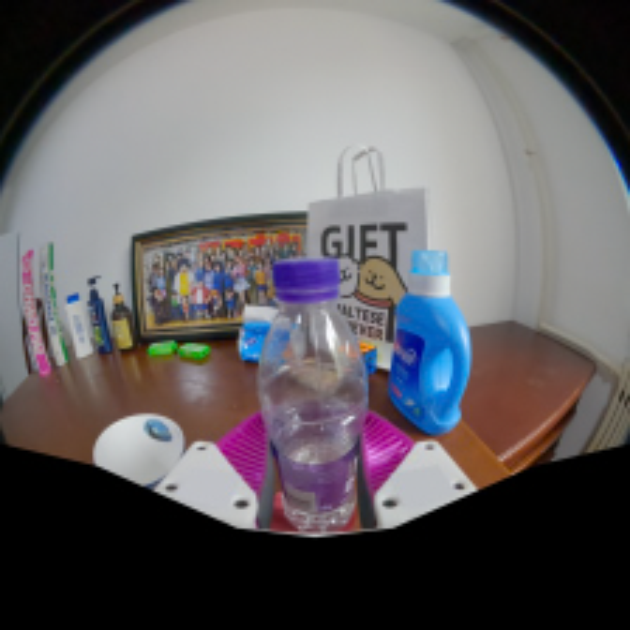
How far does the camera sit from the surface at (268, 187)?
Around 67.3 cm.
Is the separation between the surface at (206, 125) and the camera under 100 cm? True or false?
True.
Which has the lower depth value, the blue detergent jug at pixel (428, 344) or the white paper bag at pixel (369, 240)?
The blue detergent jug.
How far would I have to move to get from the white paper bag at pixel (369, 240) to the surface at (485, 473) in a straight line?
Around 42.7 cm.
